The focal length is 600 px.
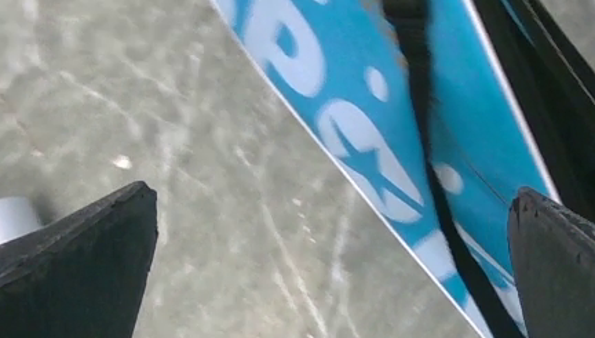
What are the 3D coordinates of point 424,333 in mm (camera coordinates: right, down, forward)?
(91, 115, 421)

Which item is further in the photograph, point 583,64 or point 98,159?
point 98,159

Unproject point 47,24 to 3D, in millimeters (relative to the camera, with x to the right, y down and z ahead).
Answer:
(-198, -117, 489)

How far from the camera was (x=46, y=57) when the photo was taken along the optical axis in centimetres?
48.6

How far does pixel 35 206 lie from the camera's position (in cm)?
47.1

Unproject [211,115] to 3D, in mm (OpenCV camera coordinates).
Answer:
(-64, -42, 461)

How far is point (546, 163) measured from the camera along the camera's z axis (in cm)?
24.0

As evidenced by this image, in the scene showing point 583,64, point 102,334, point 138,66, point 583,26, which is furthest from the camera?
point 138,66

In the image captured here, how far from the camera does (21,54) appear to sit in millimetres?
489

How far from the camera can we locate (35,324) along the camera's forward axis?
0.10 meters

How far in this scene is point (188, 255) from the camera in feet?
1.48

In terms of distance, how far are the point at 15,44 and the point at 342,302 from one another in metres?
0.33

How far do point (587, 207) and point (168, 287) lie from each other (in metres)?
0.30

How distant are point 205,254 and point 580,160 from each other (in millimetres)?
278

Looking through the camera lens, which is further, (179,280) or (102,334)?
(179,280)

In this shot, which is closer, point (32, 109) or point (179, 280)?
point (179, 280)

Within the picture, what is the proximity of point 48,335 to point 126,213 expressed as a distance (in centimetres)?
3.5

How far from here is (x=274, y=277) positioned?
0.44 m

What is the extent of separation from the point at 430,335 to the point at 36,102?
0.35 meters

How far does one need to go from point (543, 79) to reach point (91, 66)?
356mm

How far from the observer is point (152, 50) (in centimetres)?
47.4

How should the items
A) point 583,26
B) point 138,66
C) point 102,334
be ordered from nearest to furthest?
1. point 102,334
2. point 583,26
3. point 138,66

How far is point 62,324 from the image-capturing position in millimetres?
107
